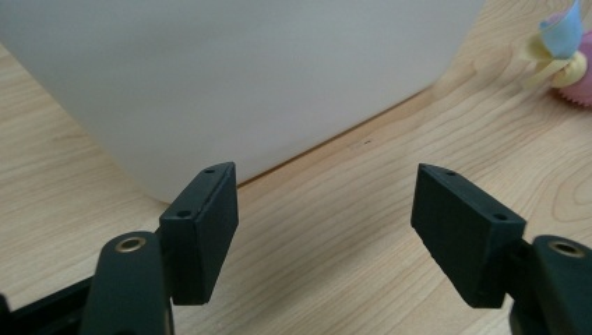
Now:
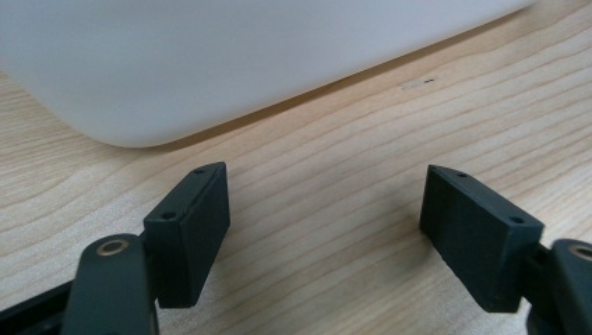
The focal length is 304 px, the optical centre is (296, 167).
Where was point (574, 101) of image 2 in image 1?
[457, 149]
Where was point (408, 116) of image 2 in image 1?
[354, 168]
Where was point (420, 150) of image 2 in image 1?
[362, 190]
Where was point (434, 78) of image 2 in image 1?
[371, 140]
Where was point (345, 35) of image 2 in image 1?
[310, 128]
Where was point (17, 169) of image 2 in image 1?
[106, 223]
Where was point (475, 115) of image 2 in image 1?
[396, 163]
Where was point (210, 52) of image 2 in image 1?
[235, 151]
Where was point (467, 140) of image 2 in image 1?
[391, 181]
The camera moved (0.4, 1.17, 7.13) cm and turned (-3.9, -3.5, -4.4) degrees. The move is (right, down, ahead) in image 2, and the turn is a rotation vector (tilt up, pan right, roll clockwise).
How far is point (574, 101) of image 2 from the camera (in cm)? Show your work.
Match in image 1: (457, 149)
Lens distortion: small
Without the rotation = (457, 149) rotated by (3.9, 3.5, 4.4) degrees = (484, 141)
Disparity in x = 484 − 574 = -90 px
Pixels from centre = 484 − 296 = 188 px
Depth = (focal length × move right − pixels from centre × move ahead) / disparity = (304 × 0.4 − 188 × 7.13) / (-90) = (121.6 − 1340.44) / (-90) = -1218.84 / (-90) = 13.5 cm
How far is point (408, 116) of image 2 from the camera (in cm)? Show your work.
Match in image 1: (354, 168)
Lens distortion: small
Without the rotation = (354, 168) rotated by (3.9, 3.5, 4.4) degrees = (374, 152)
Disparity in y = 152 − 116 = 36 px
Pixels from centre = 152 − 167 = -15 px
Depth = (focal length × move down − pixels from centre × move ahead) / disparity = (304 × 1.17 − (-15) × 7.13) / 36 = (355.68 − (-106.95)) / 36 = 462.63 / 36 = 12.9 cm
